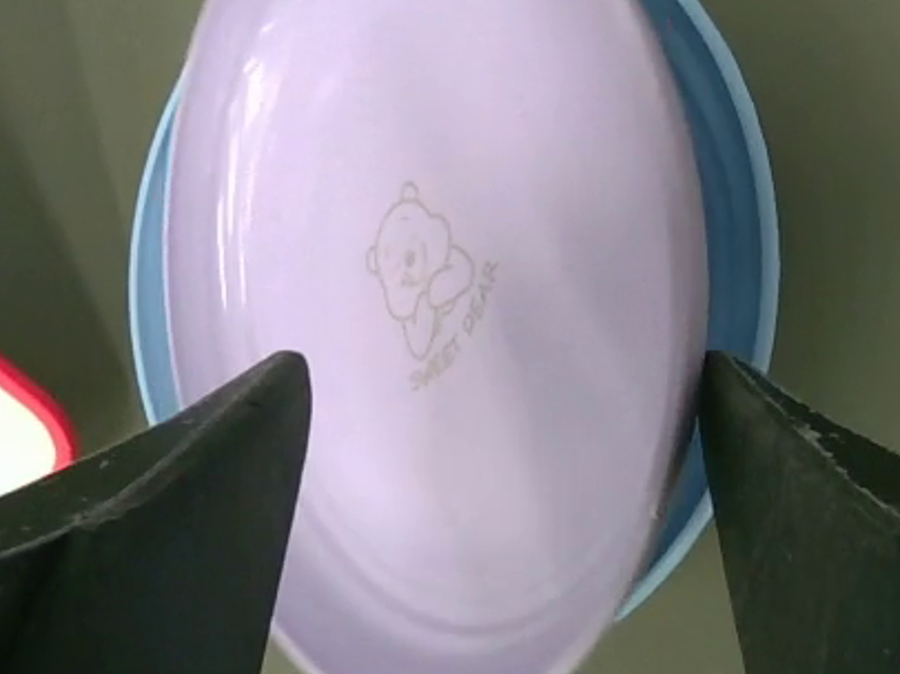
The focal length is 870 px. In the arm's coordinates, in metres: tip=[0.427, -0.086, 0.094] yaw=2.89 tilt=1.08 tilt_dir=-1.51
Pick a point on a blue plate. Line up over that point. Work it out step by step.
Blue plate: pixel (734, 171)
Spot straight below the gripper: (654, 367)
Error right in the image ≈ 0.031 m
Error up in the image ≈ 0.038 m
Image right, in the arm's axes = (cos(yaw), sin(yaw)) = (cos(2.89), sin(2.89)) = (-0.969, 0.249)
Image up, in the arm's axes = (-sin(yaw), cos(yaw)) = (-0.249, -0.969)
Move = error right × image right + error up × image up = 0.031 × (-0.969, 0.249) + 0.038 × (-0.249, -0.969) = (-0.040, -0.029) m
Goal = tip + move = (0.427, -0.086) + (-0.040, -0.029) = (0.387, -0.115) m
Length of the move = √((-0.040)² + (-0.029)²) = 0.049 m
Already lined up (within 0.02 m)? 0.049 ≥ 0.02, so no
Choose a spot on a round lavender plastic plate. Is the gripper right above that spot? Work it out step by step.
Round lavender plastic plate: pixel (433, 193)
Spot straight below the gripper: (654, 367)
Error right in the image ≈ -0.042 m
Error up in the image ≈ 0.040 m
Image right, in the arm's axes = (cos(yaw), sin(yaw)) = (cos(2.89), sin(2.89)) = (-0.969, 0.249)
Image up, in the arm's axes = (-sin(yaw), cos(yaw)) = (-0.249, -0.969)
Move = error right × image right + error up × image up = -0.042 × (-0.969, 0.249) + 0.040 × (-0.249, -0.969) = (0.031, -0.049) m
Goal = tip + move = (0.427, -0.086) + (0.031, -0.049) = (0.458, -0.135) m
Length of the move = √(0.031² + (-0.049)²) = 0.058 m
Lined up (within 0.02 m)? 0.058 ≥ 0.02, so no
